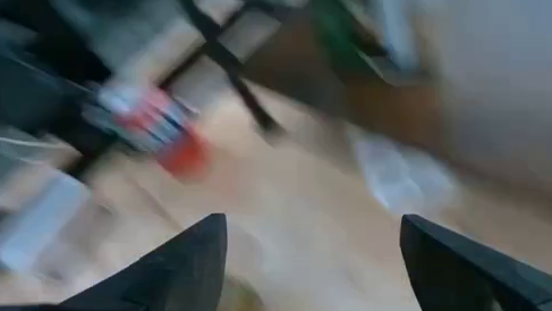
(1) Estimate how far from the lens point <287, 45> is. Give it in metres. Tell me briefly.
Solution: Point <287, 45> has a depth from the camera of 0.379 metres.
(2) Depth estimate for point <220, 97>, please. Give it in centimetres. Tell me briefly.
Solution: The camera is separated from point <220, 97> by 57.5 centimetres.
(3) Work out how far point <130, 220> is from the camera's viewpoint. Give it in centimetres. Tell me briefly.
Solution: The z-distance from the camera to point <130, 220> is 48.5 centimetres.
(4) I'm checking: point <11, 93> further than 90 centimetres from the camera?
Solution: No.
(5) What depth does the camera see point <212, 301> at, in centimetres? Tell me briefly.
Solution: The depth of point <212, 301> is 9.0 centimetres.
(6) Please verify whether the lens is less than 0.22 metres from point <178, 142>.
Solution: No.
